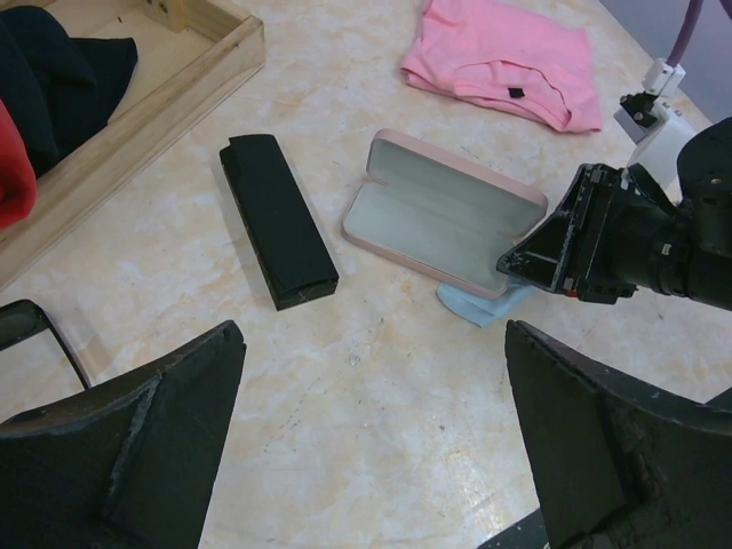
Q1. Depth to the surface at x=658, y=137, please. Round it.
A1. Roughly 31 cm.

Q2. Work out how far the surface at x=675, y=384 is from the camera's viewpoint. Round it.
A2. Depth: 42 cm.

Q3. Taking depth into account, what's the distance between the surface at x=384, y=216 and the surface at x=532, y=486? Round it.
A3. About 27 cm, straight-line.

Q4. Which object has the greater depth, the surface at x=384, y=216 or the surface at x=532, y=486?
A4. The surface at x=384, y=216, it's more distant.

Q5. Determine whether the surface at x=89, y=245 is positioned at a distance of less than 70 cm from the camera. (yes/no)
A5. Yes

Q6. Estimate the distance from the camera to the surface at x=259, y=249. Round it.
A6. About 36 cm.

Q7. Has the surface at x=200, y=408 got more than 5 cm of space between it and the camera? (yes/no)
A7. Yes

